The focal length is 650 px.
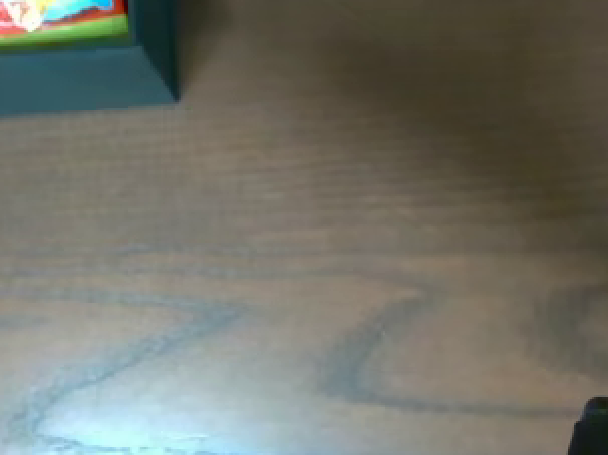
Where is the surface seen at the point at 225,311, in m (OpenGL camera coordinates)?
(-0.035, -0.037, -0.286)

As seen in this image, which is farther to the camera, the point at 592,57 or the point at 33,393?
the point at 592,57

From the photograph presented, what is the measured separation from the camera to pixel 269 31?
0.30 meters

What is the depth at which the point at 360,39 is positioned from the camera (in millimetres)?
298

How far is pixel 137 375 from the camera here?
282mm

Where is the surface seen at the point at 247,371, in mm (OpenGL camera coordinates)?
(-25, -63, -285)

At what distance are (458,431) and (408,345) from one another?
0.04m

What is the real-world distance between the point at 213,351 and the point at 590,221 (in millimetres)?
175

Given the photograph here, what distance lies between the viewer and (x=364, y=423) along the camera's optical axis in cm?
28.5

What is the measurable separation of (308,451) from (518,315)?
0.11 metres

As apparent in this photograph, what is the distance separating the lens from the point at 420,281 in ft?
0.95

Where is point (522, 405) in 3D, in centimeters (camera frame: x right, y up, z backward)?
(9.3, -7.6, -28.9)

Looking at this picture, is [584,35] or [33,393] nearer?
[33,393]

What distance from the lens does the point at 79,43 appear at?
8.80 inches

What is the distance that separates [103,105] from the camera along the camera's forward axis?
0.28 m

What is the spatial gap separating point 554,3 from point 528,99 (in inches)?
1.85

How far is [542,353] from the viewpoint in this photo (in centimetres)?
29.1

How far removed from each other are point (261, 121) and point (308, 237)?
0.185 ft

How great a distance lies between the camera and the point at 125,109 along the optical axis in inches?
11.43

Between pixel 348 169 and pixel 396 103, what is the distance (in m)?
0.04
